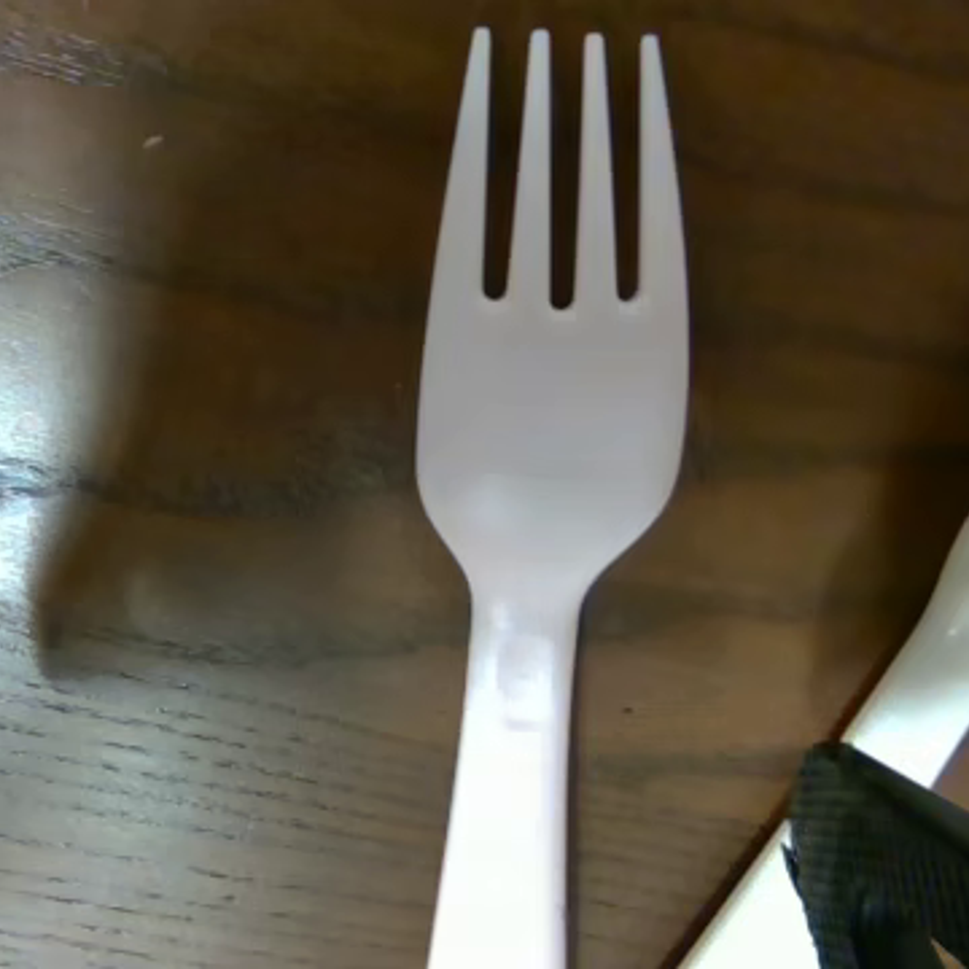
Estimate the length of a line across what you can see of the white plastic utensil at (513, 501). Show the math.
Actual size: about 2.4 cm
Opposite edges: (423, 497), (659, 509)
Size in pixels = sqrt((659 - 423)^2 + (509 - 497)^2) = 236 px
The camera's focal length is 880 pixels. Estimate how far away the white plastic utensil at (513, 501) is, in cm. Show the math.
Depth = focal length * actual size / size in pixels = 880 * 2.4 / 236 = 8.9 cm
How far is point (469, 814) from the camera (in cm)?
11.6
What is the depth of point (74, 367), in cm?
9.4
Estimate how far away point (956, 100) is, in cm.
8.2
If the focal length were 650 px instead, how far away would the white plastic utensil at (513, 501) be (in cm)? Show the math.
Depth = focal length * actual size / size in pixels = 650 * 2.4 / 236 = 6.6 cm
